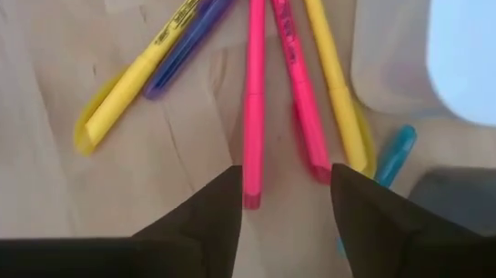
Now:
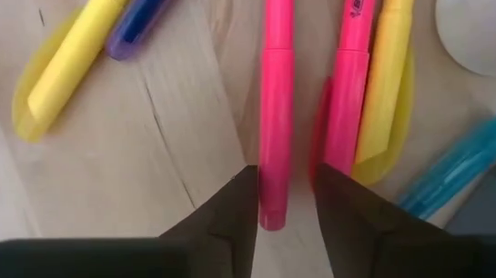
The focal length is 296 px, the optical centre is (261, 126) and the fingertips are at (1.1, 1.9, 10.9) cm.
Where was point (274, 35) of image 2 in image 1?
[253, 86]
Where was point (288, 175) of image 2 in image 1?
[263, 170]
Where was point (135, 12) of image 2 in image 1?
[165, 69]
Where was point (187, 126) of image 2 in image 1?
[194, 142]
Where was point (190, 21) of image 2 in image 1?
[198, 76]
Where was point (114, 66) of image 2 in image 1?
[145, 104]
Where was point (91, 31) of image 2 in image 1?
[134, 80]
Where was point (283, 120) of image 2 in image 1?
[259, 136]
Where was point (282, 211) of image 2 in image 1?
[259, 196]
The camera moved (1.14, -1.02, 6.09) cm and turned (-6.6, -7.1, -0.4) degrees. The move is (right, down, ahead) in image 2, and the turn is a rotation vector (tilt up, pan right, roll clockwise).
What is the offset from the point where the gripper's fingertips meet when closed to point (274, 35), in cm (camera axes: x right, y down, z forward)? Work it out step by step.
Match in image 1: (253, 86)
Lens distortion: small
With the camera's turn undone = (253, 86) rotated by (6.6, 7.1, 0.4) degrees = (290, 50)
Disparity in x = 290 - 274 = 16 px
Pixels from centre = 290 - 261 = 29 px
Depth = (focal length · move right - pixels from centre · move ahead) / disparity = (296 · 1.14 - 29 · 6.09) / 16 = (337.44 - 176.61) / 16 = 160.83 / 16 = 10.1 cm
Right of the camera = (x - centre x) · depth / focal length = (274 - 261) · 10.1 / 296 = 0.4 cm
Down from the camera = (y - centre y) · depth / focal length = (35 - 126) · 10.1 / 296 = -3.1 cm
From the fingertips = (right, down, depth) - fingertips = (0.4, -3.1, 10.1) - (1.1, 1.9, 10.9) = (-0.7, -5.0, -0.8) cm
Between the fingers? no
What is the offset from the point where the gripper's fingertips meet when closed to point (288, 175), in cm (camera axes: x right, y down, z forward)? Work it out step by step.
Match in image 1: (263, 170)
Lens distortion: small
With the camera's turn undone = (263, 170) rotated by (6.6, 7.1, 0.4) degrees = (300, 136)
Disparity in y = 136 - 175 = -39 px
Pixels from centre = 136 - 126 = 10 px
Depth = (focal length · move down - pixels from centre · move ahead) / disparity = (296 · (-1.02) - 10 · 6.09) / (-39) = (-301.92 - 60.9) / (-39) = -362.82 / (-39) = 9.3 cm
Right of the camera = (x - centre x) · depth / focal length = (288 - 261) · 9.3 / 296 = 0.8 cm
Down from the camera = (y - centre y) · depth / focal length = (175 - 126) · 9.3 / 296 = 1.5 cm
From the fingertips = (right, down, depth) - fingertips = (0.8, 1.5, 9.3) - (1.1, 1.9, 10.9) = (-0.3, -0.4, -1.6) cm
Between the fingers? yes
